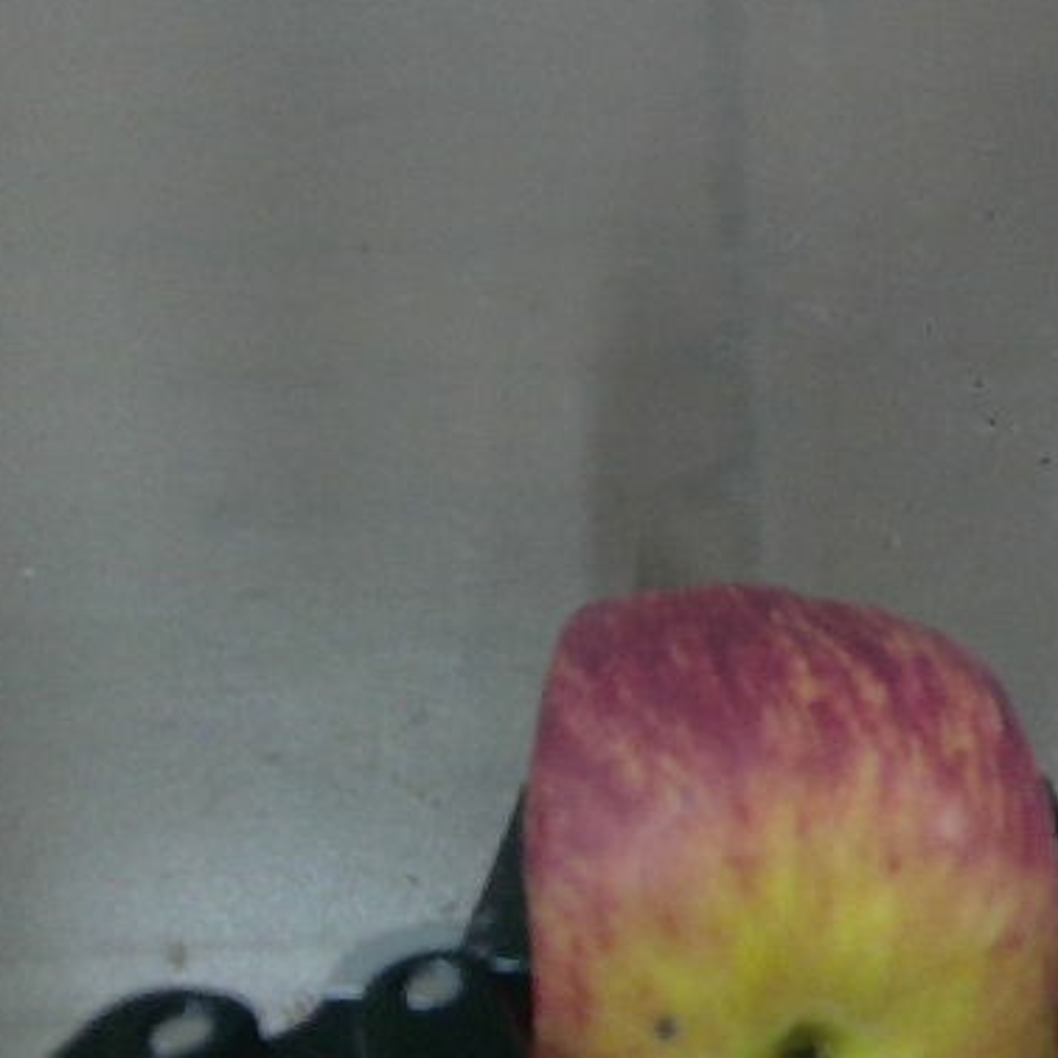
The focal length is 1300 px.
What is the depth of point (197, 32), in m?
0.192
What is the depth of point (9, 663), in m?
0.192
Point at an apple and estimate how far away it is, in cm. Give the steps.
Position in the image: (792, 826)
Endpoints: (526, 822), (1053, 822)
Size in pixels = 1053 - 526 = 527 px
Physical size ≈ 4.9 cm
Depth = focal length × physical size / size in pixels = 1300 × 4.9 / 527 = 12.1 cm
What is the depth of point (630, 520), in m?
0.192
